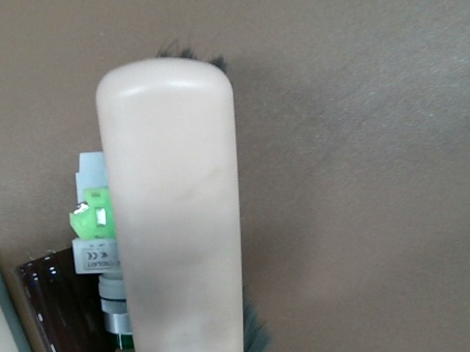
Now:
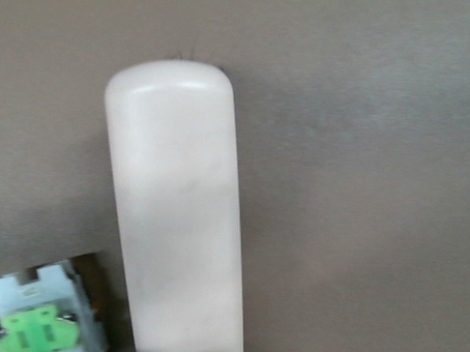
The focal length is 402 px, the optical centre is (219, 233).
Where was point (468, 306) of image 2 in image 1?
[464, 186]
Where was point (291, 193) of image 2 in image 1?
[251, 76]
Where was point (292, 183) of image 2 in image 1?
[251, 65]
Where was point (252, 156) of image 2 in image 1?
[206, 41]
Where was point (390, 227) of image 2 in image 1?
[363, 102]
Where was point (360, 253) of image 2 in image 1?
[333, 134]
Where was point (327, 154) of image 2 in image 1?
[285, 30]
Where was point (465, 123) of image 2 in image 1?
out of view
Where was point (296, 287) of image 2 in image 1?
[267, 179]
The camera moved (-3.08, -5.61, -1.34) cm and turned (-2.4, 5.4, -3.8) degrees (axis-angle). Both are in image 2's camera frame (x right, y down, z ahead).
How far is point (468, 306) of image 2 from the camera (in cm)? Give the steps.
Same point in image 1: (464, 186)
Lens distortion: small
Without the rotation = (464, 186) rotated by (2.4, -5.4, 3.8) degrees = (419, 186)
Parallax in y = 186 - 306 = -120 px
Pixels from centre = 186 - 233 = -47 px
Depth = (focal length * move down - pixels from centre * move ahead) / parallax = (402 * (-5.61) - (-47) * (-1.34)) / (-120) = (-2255.22 - 62.98) / (-120) = -2318.2 / (-120) = 19.3 cm
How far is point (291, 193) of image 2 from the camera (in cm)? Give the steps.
Same point in image 1: (251, 76)
Lens distortion: small
Without the rotation = (251, 76) rotated by (2.4, -5.4, 3.8) degrees = (224, 58)
Parallax in y = 58 - 193 = -135 px
Pixels from centre = 58 - 233 = -175 px
Depth = (focal length * move down - pixels from centre * move ahead) / parallax = (402 * (-5.61) - (-175) * (-1.34)) / (-135) = (-2255.22 - 234.5) / (-135) = -2489.72 / (-135) = 18.4 cm
